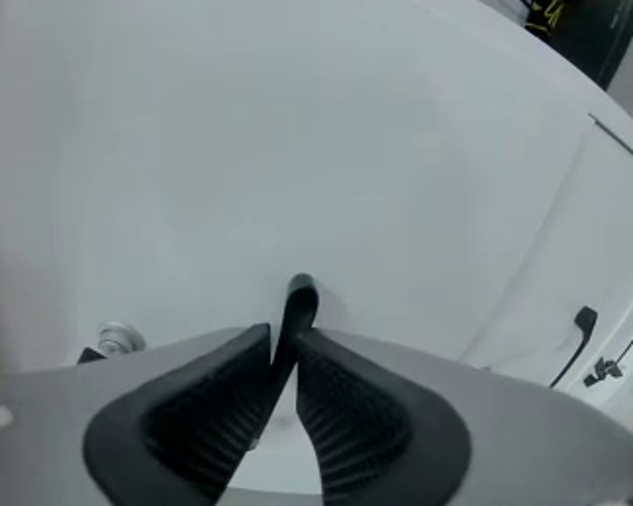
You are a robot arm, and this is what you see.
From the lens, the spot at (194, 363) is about 0.08 meters away.
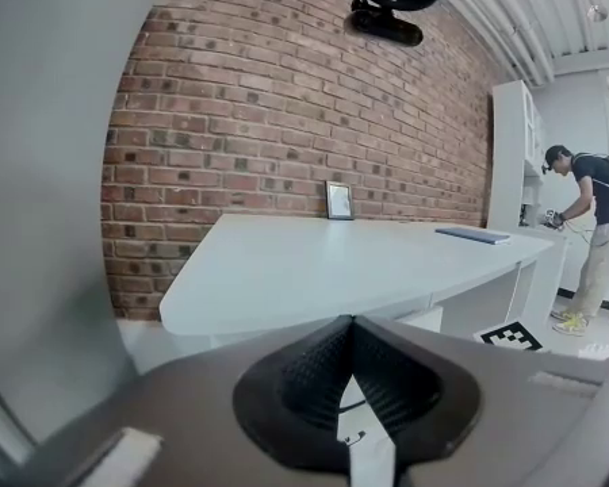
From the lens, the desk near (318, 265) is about 0.26 meters away.
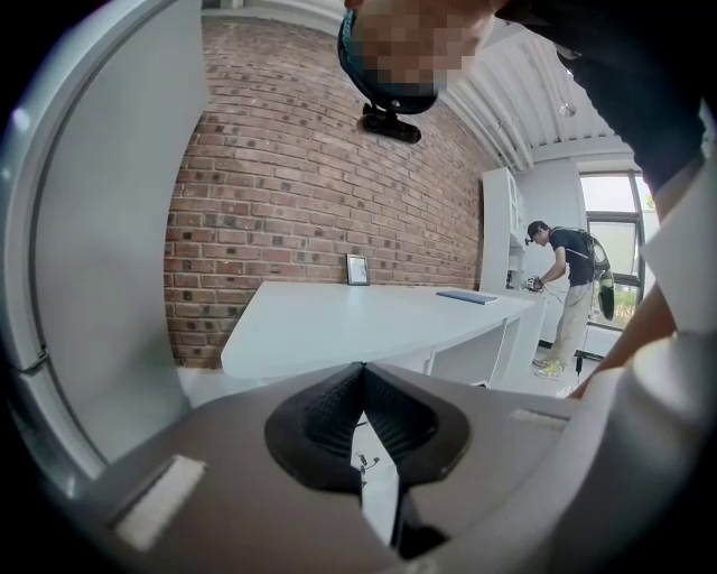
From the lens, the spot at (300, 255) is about 0.68 meters away.
